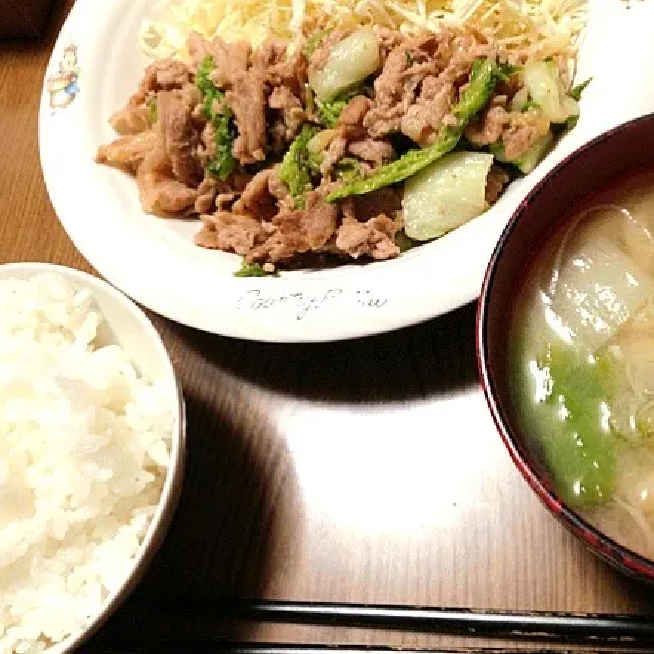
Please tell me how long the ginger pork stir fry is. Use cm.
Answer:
Around 16.6 centimetres
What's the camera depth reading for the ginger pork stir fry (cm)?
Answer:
Around 44.3 centimetres
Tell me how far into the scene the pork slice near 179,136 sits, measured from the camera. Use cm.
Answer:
Around 45.0 centimetres
